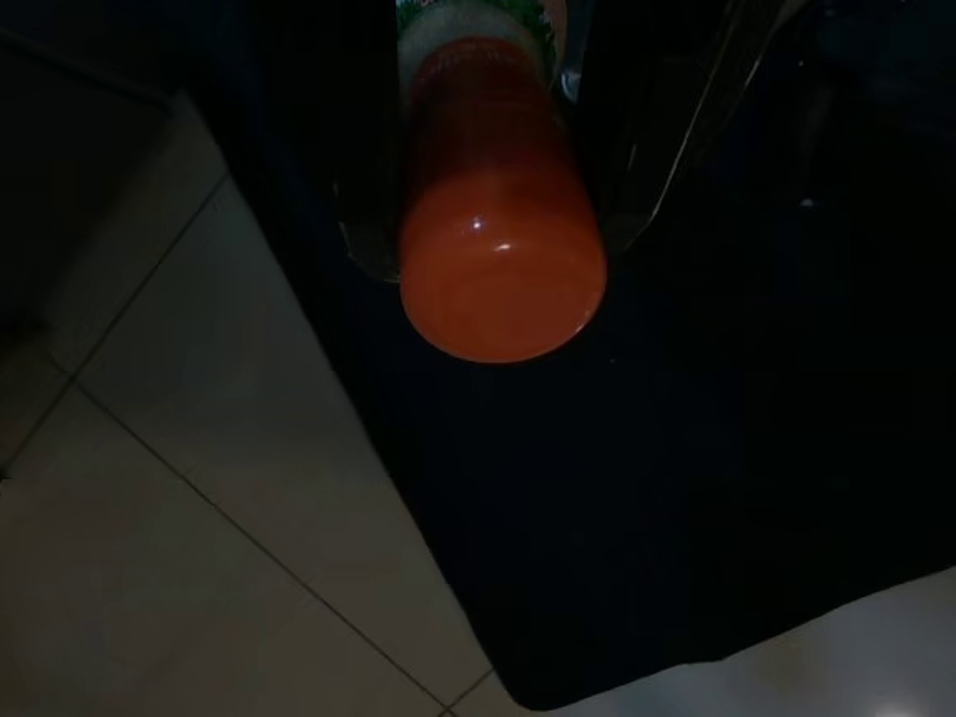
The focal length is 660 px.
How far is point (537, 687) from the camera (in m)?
0.84
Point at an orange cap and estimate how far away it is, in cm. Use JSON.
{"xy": [499, 245], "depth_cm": 6.6}
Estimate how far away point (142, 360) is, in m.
0.85
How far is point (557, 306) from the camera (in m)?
0.07
